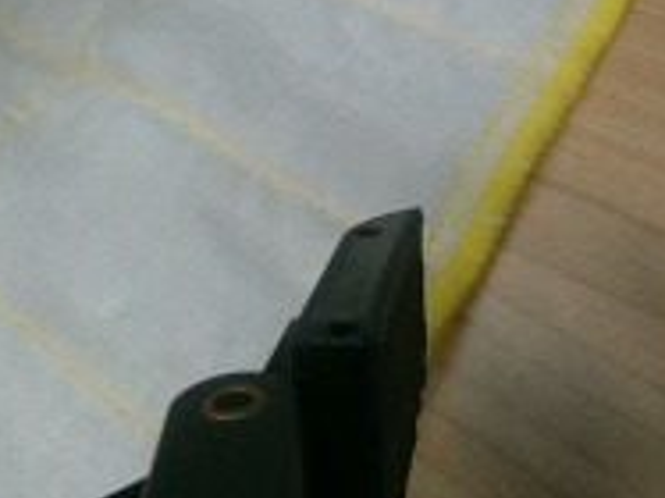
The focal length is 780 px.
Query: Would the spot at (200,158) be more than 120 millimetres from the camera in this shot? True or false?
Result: true
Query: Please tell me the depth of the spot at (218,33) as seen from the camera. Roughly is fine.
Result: 17 centimetres
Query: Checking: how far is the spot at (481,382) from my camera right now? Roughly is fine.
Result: 12 centimetres
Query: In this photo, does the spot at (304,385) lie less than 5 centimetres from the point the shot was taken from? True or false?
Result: false
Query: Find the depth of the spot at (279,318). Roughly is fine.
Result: 13 centimetres
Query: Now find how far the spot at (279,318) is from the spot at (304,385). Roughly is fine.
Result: 6 centimetres
